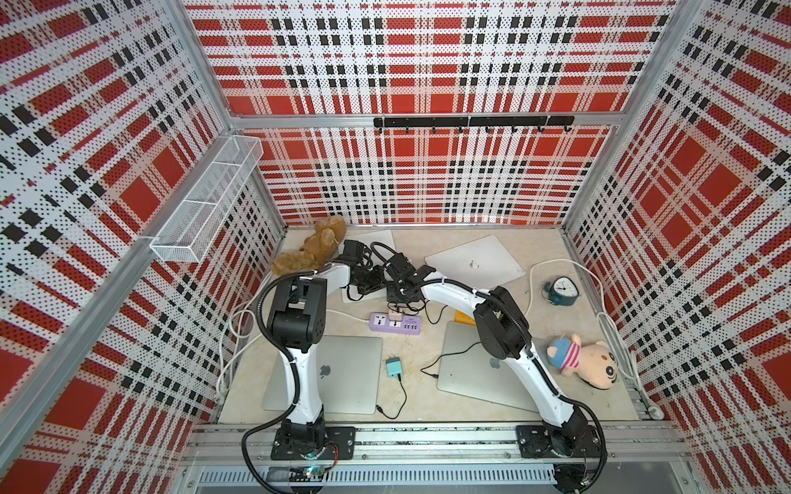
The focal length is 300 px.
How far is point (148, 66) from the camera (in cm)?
65.4
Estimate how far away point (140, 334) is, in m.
0.631
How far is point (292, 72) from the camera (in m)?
0.821
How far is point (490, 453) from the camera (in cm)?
74.4
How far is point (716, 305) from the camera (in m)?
0.670
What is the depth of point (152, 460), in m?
0.653
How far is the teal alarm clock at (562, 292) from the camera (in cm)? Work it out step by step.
Opposite edges: (549, 299), (575, 284)
True span ≈ 10.1 cm
Span in the image = sqrt((575 - 549)^2 + (299 - 284)^2) = 30 px
Depth = focal length * true span / span in the image = 300 * 10.1 / 30 = 101.0 cm
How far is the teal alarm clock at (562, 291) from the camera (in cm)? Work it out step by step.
Opposite edges: (555, 278), (570, 304)
True span ≈ 9.5 cm
Span in the image = sqrt((570 - 555)^2 + (304 - 278)^2) = 30 px
Depth = focal length * true span / span in the image = 300 * 9.5 / 30 = 95.0 cm
